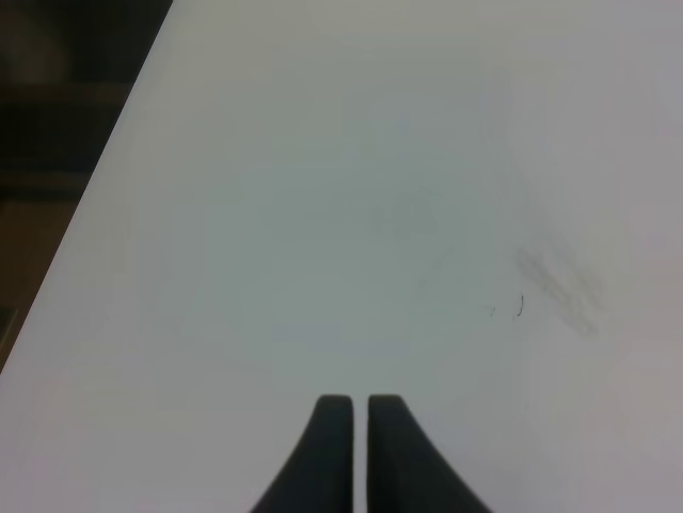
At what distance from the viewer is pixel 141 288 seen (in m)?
0.404

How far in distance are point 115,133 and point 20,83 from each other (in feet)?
3.454

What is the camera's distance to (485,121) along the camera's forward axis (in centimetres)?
43.7

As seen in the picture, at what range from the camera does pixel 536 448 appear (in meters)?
0.326

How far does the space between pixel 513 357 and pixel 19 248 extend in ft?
4.112

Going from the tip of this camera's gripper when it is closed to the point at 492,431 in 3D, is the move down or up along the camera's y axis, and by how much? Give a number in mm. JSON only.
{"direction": "down", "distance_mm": 57}

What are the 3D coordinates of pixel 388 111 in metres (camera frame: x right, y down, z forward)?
(0.029, -0.104, 0.452)

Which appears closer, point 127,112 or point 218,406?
point 218,406

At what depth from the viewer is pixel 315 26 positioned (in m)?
0.508

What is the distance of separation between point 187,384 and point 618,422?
9.05 inches

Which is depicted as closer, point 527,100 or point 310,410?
point 310,410

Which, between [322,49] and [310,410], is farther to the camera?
[322,49]

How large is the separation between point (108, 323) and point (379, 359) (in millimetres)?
167

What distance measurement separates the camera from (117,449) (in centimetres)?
35.3

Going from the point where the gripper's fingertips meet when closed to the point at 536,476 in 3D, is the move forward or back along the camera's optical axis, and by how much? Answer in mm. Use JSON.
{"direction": "forward", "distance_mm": 196}

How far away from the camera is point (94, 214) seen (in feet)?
1.439

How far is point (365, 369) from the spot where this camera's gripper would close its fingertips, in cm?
23.5

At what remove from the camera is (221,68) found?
19.52 inches

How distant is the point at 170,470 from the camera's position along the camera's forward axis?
1.126 feet

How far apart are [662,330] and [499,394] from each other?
9.5 centimetres

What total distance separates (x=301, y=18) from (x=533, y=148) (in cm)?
21.8

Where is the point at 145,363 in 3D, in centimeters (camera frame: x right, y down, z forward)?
(-11.7, 6.0, 37.7)

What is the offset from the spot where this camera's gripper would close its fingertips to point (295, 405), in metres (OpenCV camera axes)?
(-0.032, 0.049, 0.228)

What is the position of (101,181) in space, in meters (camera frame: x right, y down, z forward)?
(-0.171, -0.055, 0.453)

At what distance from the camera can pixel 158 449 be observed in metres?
0.350
